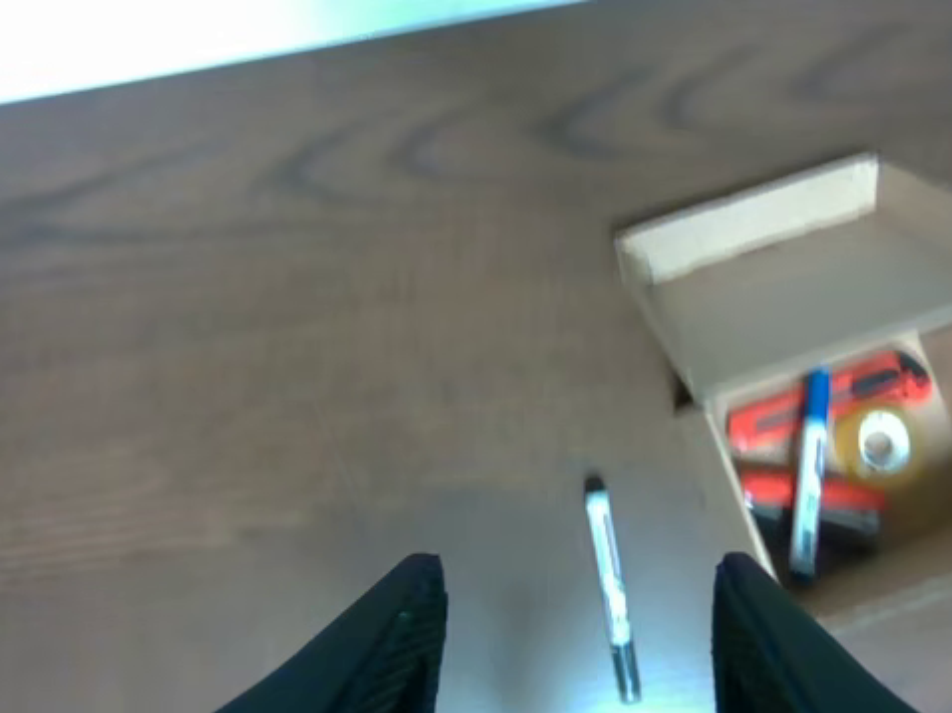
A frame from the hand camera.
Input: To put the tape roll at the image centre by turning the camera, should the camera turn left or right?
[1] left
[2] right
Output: 2
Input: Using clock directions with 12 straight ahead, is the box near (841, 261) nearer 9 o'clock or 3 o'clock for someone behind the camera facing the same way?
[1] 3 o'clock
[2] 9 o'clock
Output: 1
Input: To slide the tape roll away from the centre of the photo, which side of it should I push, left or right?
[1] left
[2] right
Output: 1
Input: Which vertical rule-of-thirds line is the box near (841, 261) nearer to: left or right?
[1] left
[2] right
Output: 2
